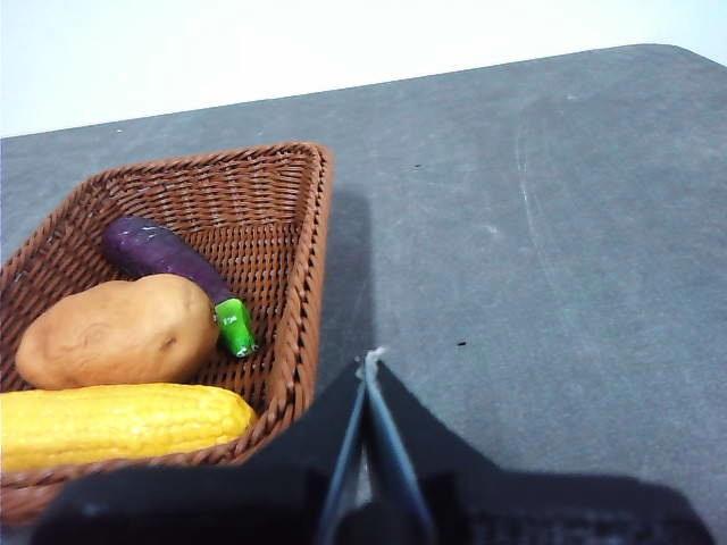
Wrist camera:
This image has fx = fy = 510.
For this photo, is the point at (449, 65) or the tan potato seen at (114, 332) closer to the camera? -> tan potato seen at (114, 332)
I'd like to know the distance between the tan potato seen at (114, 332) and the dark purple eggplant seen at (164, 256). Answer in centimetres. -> 8.2
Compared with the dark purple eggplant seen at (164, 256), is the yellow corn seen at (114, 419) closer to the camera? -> yes
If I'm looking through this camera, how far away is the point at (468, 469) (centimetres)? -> 7.9
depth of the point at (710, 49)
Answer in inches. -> 27.8
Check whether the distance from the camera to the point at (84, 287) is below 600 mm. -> yes
